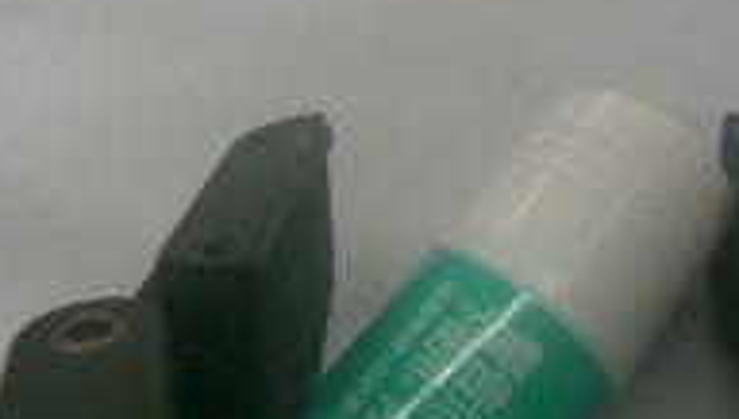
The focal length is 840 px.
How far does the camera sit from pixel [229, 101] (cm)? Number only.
13.1
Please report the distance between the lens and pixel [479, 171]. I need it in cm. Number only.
11.9
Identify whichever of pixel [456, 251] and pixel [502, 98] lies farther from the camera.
pixel [502, 98]
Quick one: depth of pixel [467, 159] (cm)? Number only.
12.0
